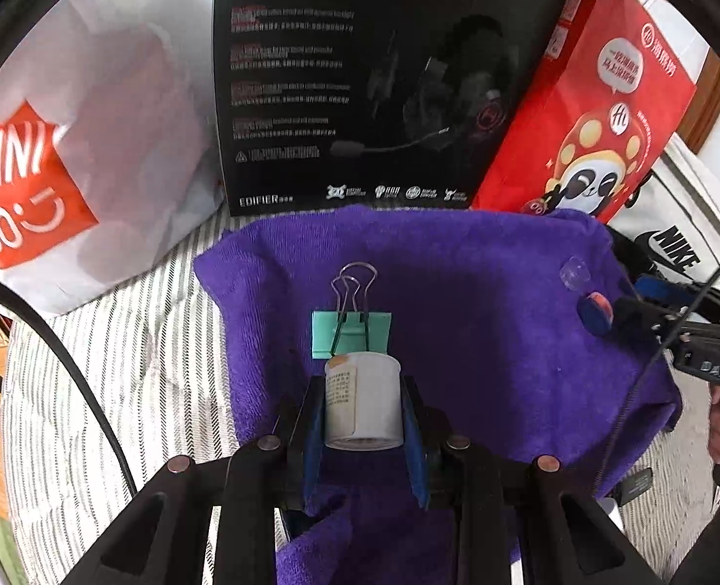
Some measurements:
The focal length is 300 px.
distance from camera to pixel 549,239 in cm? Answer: approx. 23.0 cm
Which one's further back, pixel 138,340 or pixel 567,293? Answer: pixel 567,293
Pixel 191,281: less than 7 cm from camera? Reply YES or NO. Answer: NO
